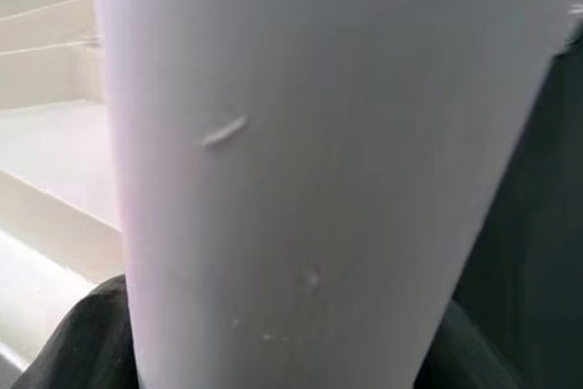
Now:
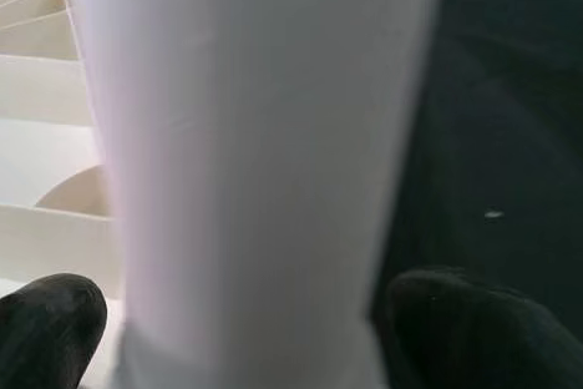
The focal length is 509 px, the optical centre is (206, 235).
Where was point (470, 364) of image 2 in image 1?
on the gripper
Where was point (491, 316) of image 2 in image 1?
on the gripper
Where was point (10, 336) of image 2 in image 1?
on the gripper
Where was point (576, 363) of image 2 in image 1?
on the gripper
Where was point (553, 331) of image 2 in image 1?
on the gripper
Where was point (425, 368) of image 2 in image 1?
on the gripper
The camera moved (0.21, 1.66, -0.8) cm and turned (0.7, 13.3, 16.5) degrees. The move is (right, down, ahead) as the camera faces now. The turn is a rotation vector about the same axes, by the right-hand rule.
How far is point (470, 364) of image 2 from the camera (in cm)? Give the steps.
In image 1: it moves with the camera, so can't triangulate
Depth by eye ≈ 7.4 cm
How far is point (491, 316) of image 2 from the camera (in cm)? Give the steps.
In image 1: it moves with the camera, so can't triangulate
Depth by eye ≈ 7.2 cm
